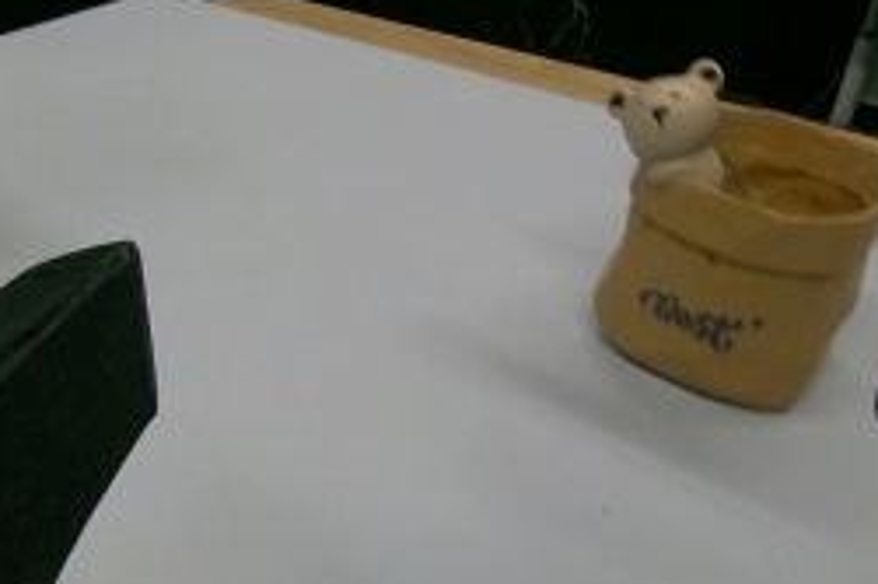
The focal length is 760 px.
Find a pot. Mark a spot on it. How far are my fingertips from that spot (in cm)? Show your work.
Where the fingertips would meet: pixel (506, 285), depth ≈ 11.2 cm
Pot: pixel (736, 278), depth ≈ 22.4 cm
Ahead = object depth − fingertip depth = 22.4 − 11.2 = 11.2 cm
Right of the fingertips ≈ 7.7 cm
Down from the fingertips ≈ 0.5 cm
Total distance = √(ahead² + right² + down²) = √(11.2² + 7.7² + 0.5²) = 13.6 cm
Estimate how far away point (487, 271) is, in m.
0.32
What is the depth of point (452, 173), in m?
0.39
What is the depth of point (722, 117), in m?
0.26
